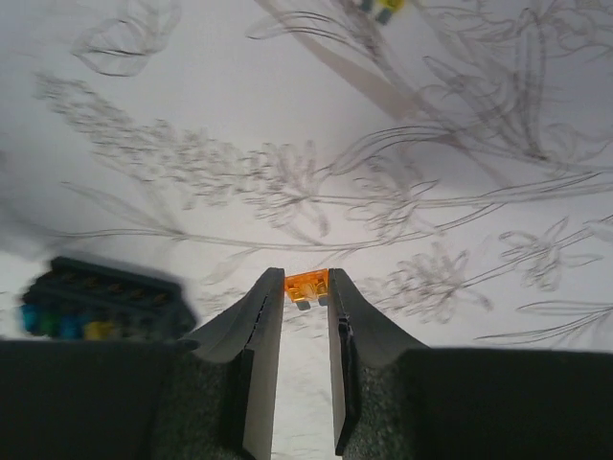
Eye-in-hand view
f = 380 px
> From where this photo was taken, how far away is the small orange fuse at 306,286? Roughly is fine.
It's 6 inches away.
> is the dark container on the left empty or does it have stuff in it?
it has some colorful things in it
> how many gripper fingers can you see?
there are two gripper fingers in view.
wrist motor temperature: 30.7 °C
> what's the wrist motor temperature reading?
the wrist motor is at 30.7 °C.
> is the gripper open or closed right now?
it's mostly closed, with just a narrow gap between the fingers.
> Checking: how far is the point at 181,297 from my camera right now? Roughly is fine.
Maybe 9 inches.
